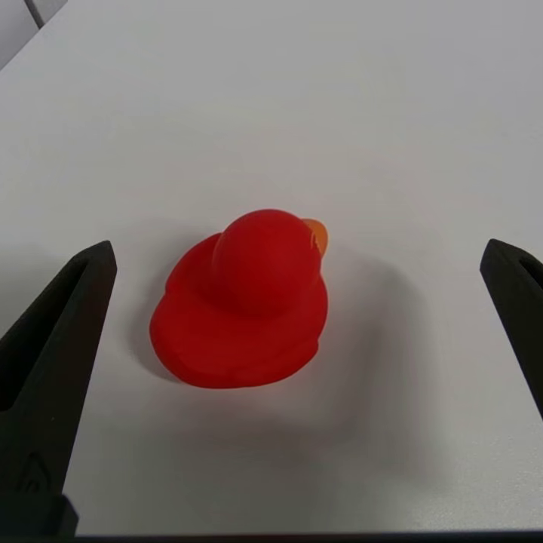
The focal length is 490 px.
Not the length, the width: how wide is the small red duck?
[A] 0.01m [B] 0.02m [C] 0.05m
[C] 0.05m
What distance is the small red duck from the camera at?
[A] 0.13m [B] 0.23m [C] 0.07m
[A] 0.13m
